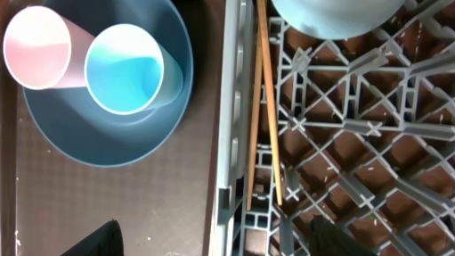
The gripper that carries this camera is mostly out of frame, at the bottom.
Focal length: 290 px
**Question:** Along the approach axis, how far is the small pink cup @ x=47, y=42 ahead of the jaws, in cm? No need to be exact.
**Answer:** Approx. 21 cm

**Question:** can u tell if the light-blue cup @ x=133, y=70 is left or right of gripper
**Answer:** Left

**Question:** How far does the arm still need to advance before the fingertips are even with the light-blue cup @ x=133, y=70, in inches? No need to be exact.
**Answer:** Approx. 10 in

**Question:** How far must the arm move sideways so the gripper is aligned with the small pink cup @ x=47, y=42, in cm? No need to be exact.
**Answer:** Left 16 cm

